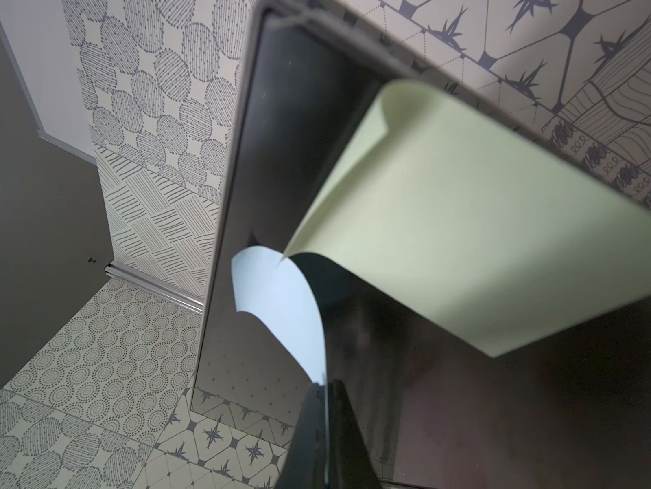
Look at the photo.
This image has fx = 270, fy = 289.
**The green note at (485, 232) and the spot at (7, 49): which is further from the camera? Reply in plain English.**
Between the green note at (485, 232) and the spot at (7, 49), the object deeper in the scene is the spot at (7, 49).

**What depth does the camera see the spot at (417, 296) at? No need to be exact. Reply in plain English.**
From the viewpoint of this photo, the spot at (417, 296) is 81 millimeters away.

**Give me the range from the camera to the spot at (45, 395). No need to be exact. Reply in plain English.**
The distance from the camera to the spot at (45, 395) comes out to 595 millimeters.

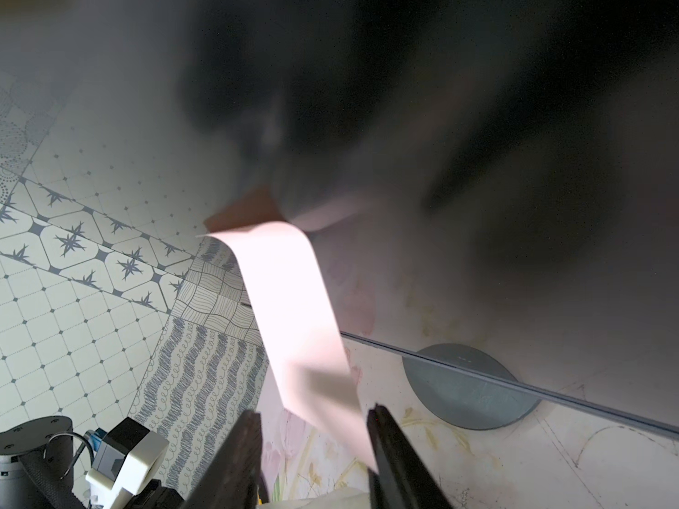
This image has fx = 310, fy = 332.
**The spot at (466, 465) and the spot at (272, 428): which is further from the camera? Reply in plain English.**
Between the spot at (466, 465) and the spot at (272, 428), the object deeper in the scene is the spot at (272, 428).

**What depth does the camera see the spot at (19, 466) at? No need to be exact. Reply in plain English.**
From the viewpoint of this photo, the spot at (19, 466) is 231 millimeters away.

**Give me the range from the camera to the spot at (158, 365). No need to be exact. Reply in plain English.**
The distance from the camera to the spot at (158, 365) comes out to 624 millimeters.

